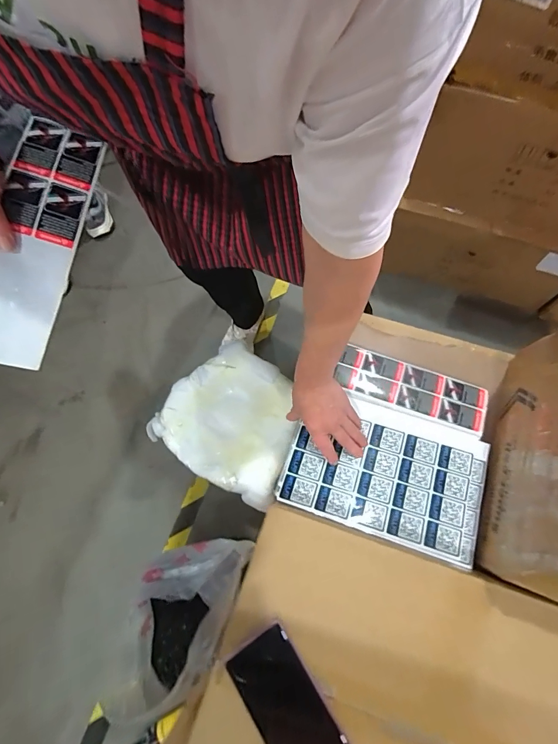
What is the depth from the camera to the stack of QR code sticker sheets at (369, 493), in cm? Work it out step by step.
Edge pixels: (293, 441), (481, 509)
Real size across the line of sight ~ 29.9 cm
Size in pixels = sqrt((481 - 293)**2 + (509 - 441)**2) = 200 px
Focal length ~ 370 px
Distance from the camera = focal length * real size / size in pixels = 370 * 29.9 / 200 = 55.3 cm
